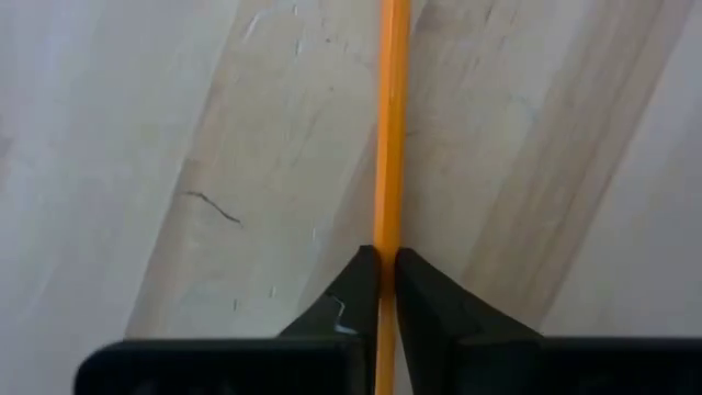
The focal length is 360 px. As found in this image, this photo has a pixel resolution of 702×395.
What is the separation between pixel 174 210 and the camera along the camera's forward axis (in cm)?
8.3

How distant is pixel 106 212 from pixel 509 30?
0.10 meters

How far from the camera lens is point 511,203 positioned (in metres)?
0.08

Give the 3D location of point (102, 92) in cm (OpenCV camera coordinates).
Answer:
(-5.5, -2.4, 7.7)

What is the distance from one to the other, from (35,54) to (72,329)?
0.07m

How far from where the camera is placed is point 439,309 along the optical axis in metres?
0.07

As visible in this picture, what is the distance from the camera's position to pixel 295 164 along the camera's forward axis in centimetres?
8.1

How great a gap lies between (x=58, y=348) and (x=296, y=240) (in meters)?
0.07

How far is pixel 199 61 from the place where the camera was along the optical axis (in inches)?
3.00

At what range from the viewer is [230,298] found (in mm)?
87

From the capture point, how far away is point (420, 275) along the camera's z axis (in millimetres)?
74

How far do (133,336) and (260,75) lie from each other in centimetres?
7.2

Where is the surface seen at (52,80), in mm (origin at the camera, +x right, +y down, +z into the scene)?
(-66, -26, 76)

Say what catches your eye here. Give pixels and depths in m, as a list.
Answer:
- orange pencil (389, 132): 0.079 m
- counter (165, 132): 0.079 m

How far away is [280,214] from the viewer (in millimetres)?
83
